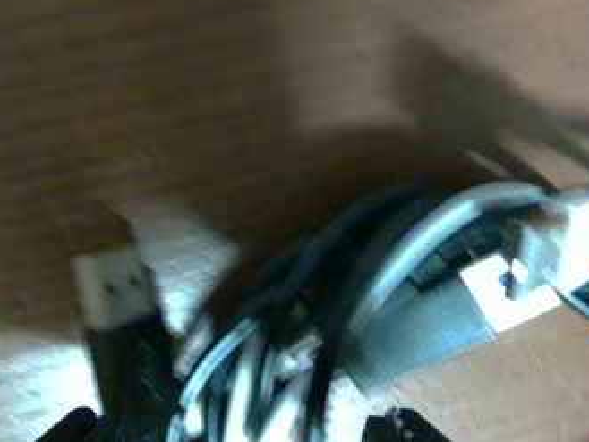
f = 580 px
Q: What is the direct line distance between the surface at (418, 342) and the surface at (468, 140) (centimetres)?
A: 4.2 cm
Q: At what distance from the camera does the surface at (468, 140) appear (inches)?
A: 4.6 in
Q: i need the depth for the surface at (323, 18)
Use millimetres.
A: 102 mm
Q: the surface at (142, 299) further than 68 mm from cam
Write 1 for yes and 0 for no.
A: 1
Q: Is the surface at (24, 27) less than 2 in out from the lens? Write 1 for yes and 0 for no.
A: 0
